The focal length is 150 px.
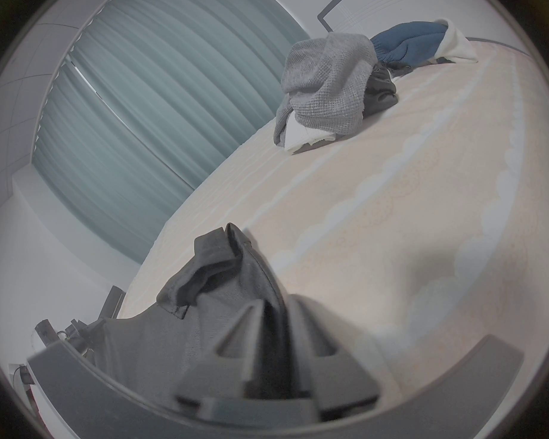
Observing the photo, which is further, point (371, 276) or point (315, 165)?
point (315, 165)

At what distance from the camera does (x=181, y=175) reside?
1.274 meters

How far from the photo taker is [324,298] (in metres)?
0.073

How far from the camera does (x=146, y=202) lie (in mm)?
1325

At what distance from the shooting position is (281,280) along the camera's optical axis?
9.6 cm

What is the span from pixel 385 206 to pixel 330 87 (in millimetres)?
135

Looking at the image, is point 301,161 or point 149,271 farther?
point 149,271

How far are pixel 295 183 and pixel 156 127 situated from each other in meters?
1.518

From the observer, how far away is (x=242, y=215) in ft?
0.654

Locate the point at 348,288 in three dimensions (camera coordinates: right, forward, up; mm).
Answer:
(37, 68, -34)

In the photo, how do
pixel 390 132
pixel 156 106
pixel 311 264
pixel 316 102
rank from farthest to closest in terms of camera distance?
pixel 156 106 → pixel 316 102 → pixel 390 132 → pixel 311 264

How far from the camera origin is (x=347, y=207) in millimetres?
100

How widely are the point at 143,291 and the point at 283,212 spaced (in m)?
0.470

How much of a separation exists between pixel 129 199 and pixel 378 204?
2.009m

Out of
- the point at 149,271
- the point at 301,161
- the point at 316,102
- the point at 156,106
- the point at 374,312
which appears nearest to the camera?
the point at 374,312

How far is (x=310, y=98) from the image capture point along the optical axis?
14.3cm

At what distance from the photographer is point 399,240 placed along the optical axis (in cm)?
6.5

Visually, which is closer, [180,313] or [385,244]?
[385,244]

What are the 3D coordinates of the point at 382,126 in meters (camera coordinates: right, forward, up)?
(0.116, 0.129, 0.099)

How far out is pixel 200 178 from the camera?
4.344ft

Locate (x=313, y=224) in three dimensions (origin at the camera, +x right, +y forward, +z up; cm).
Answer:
(2.8, 11.2, -0.4)

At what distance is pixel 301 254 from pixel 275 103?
1.403m

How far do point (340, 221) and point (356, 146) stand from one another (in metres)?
0.093
